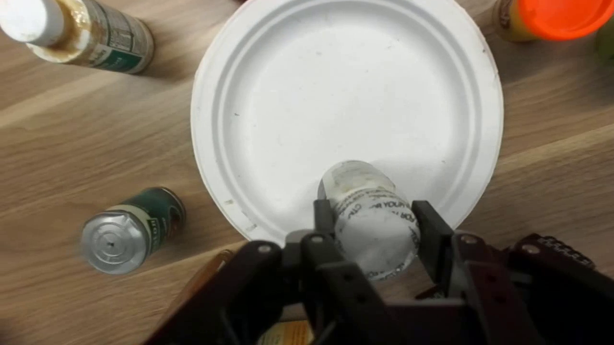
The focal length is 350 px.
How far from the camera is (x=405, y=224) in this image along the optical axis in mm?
151

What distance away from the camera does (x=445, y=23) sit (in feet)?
0.751

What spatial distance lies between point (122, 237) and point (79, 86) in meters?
0.133

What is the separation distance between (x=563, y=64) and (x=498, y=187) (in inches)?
3.79

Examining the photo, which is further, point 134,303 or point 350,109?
point 134,303

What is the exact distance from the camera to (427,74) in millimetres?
252

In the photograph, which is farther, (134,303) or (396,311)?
(134,303)

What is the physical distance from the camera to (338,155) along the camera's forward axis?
0.888 feet

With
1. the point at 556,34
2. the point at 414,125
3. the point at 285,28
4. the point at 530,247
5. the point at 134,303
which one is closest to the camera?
the point at 530,247

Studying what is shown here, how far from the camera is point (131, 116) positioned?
277mm

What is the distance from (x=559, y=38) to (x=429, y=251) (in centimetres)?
15.0

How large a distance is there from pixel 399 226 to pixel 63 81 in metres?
0.279

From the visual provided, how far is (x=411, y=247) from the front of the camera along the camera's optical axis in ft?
0.504

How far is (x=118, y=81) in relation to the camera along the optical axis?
0.272m

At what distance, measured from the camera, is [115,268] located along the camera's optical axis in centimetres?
23.2

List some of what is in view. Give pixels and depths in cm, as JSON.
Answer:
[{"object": "white bottle", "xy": [376, 242], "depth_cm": 15.3}]

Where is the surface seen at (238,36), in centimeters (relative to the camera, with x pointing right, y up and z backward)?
(-4.8, 9.5, -24.1)

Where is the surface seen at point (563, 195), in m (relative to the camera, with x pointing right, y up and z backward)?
(0.193, -0.016, -0.267)
